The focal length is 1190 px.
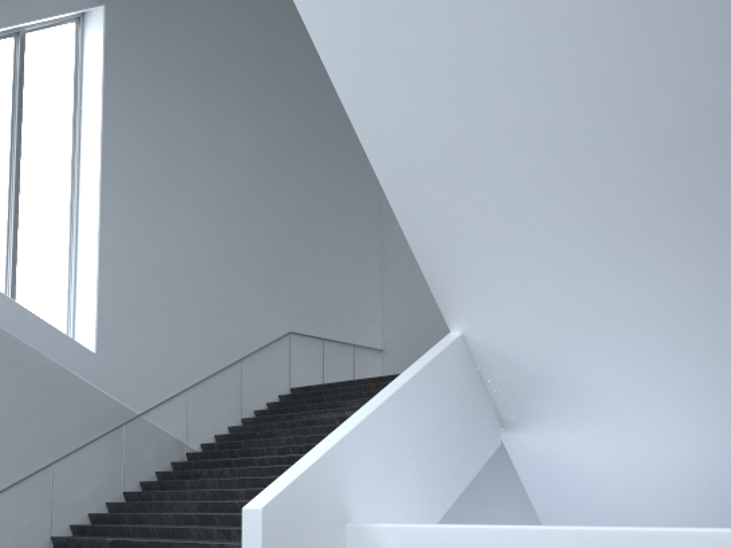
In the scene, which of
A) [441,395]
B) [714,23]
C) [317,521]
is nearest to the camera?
[714,23]

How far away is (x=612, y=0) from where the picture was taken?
1042 cm

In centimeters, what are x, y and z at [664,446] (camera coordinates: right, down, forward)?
(392, 227, 1559)

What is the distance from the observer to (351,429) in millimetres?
13329

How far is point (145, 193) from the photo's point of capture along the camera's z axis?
2023cm

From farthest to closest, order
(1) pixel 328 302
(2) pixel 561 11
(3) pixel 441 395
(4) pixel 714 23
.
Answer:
1. (1) pixel 328 302
2. (3) pixel 441 395
3. (2) pixel 561 11
4. (4) pixel 714 23

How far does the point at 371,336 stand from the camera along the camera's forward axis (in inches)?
1013

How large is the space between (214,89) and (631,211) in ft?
37.9

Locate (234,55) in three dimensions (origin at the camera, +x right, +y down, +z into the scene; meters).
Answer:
(-2.50, -4.16, 22.79)

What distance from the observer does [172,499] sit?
17890 millimetres

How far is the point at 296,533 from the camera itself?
11.9m

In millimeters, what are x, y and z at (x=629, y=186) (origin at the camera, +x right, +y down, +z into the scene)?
(2664, -873, 12118)

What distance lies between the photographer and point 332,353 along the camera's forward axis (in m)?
24.4

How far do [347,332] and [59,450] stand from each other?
8354 mm

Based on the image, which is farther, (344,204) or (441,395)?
(344,204)

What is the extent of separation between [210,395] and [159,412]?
1.36 metres

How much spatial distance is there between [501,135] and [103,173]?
875cm

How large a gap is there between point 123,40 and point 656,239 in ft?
36.5

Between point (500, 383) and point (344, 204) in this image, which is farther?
point (344, 204)

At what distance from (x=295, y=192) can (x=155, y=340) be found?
5268 mm

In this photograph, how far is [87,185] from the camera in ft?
64.0

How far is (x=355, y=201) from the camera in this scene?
1016 inches

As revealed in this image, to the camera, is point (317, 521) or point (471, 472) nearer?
point (317, 521)
